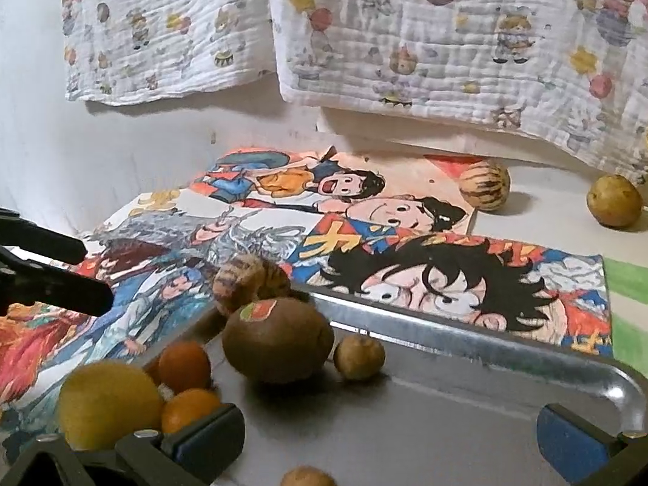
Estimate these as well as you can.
Q: If I drew a straight line from the kiwi at 275,341 to the metal tray at 423,440, how long would it be? Use a full sentence.
A: Measured in 3D, the distance from the kiwi at 275,341 to the metal tray at 423,440 is 9.4 cm.
Q: Could you estimate how far the kiwi at 275,341 is from the camera? Use a full sentence.
A: The distance from the camera to the kiwi at 275,341 comes out to 23.7 cm.
Q: Tell me how wide the kiwi at 275,341 is. Use a full sentence.
A: The span of the kiwi at 275,341 from edge to edge is 6.5 cm.
Q: Where along the depth axis is the metal tray, counting from the camera? Use a full sentence.
A: The z-distance from the camera to the metal tray is 22.8 cm.
